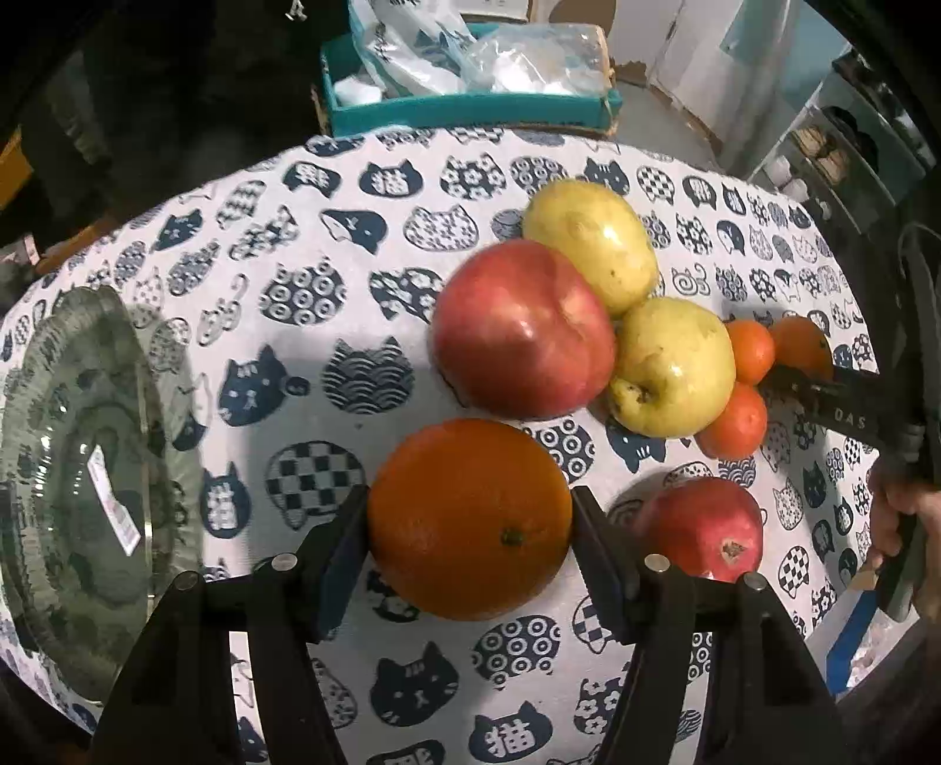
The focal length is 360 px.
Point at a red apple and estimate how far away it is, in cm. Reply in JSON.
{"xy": [521, 330], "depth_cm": 11.4}
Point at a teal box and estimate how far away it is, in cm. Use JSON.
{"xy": [583, 112], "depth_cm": 31.6}
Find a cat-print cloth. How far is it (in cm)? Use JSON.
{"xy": [279, 290], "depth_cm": 15.0}
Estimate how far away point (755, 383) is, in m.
0.178
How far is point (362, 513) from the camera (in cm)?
9.7
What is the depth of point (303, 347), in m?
0.146
